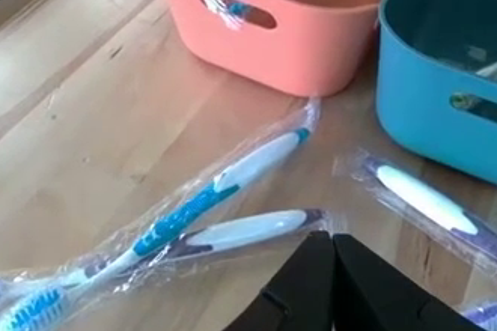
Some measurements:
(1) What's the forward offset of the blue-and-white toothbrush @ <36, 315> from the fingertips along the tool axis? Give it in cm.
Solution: 8.5 cm.
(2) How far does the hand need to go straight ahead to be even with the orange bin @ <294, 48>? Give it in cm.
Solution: 18.6 cm.
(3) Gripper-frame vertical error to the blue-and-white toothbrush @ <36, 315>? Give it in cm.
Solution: Down: 7.5 cm.
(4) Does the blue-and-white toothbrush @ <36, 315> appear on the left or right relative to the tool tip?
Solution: Left.
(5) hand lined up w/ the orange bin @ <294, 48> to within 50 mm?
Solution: Yes.
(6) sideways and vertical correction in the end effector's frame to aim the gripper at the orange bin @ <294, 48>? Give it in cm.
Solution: Left: 0.6 cm, then up: 3.1 cm.
